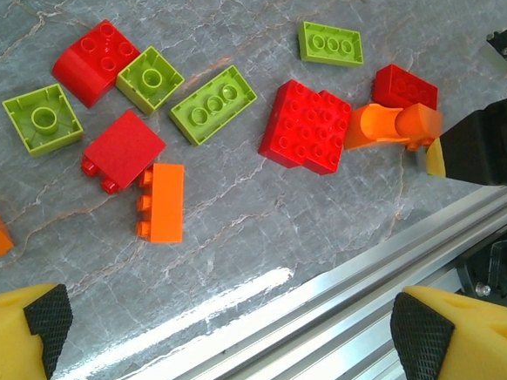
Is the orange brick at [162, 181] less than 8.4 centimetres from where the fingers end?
No.
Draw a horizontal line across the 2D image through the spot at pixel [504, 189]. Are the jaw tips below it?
Yes.
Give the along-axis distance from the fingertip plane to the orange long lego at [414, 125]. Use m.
It's 0.230 metres.
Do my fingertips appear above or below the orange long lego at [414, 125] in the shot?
In the shot, the fingertips are below the orange long lego at [414, 125].
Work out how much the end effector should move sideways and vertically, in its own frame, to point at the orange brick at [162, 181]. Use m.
Move 0.042 metres left and 0.023 metres down.
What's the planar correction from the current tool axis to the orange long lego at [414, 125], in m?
Shift 0.165 metres right and 0.023 metres down.
